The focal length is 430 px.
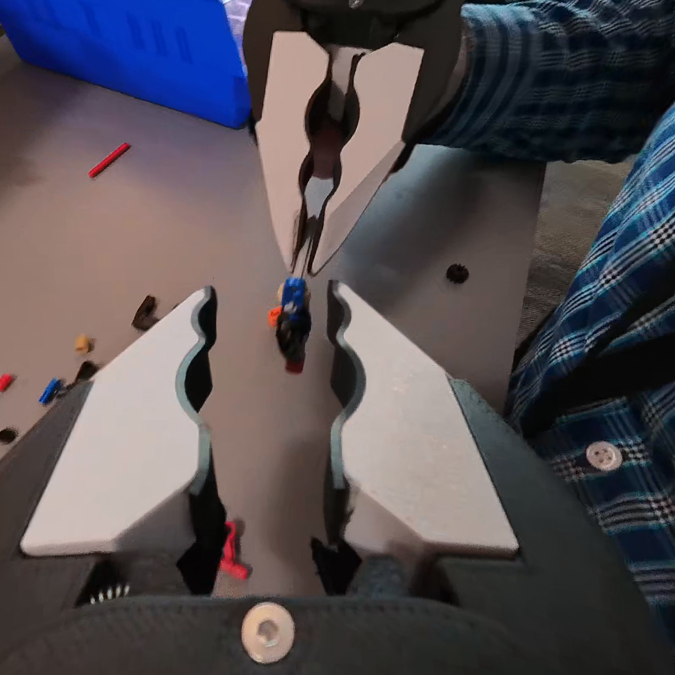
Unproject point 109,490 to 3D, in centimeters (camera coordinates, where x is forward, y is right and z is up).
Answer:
(6.4, -3.7, -2.5)

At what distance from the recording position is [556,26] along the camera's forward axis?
279 mm

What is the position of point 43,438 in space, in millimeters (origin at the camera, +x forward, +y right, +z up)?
(71, -54, -19)

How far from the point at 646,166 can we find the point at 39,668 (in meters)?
0.257

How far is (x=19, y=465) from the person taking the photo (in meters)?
0.066

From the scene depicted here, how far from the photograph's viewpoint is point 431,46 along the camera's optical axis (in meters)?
0.182

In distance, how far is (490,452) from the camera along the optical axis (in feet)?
0.266

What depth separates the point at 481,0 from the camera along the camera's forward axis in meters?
1.782

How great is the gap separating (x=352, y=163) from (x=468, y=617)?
0.158m

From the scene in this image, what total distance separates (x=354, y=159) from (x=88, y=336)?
187 millimetres

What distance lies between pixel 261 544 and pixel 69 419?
14.9 centimetres

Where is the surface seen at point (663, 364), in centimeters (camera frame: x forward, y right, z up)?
(15.9, 10.3, -0.9)

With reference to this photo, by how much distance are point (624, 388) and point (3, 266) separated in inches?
13.70

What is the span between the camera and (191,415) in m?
0.084

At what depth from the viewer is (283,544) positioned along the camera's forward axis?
0.658ft

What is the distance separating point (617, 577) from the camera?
65mm

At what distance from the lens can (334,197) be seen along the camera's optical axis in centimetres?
17.1

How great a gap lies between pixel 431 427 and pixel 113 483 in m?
0.057
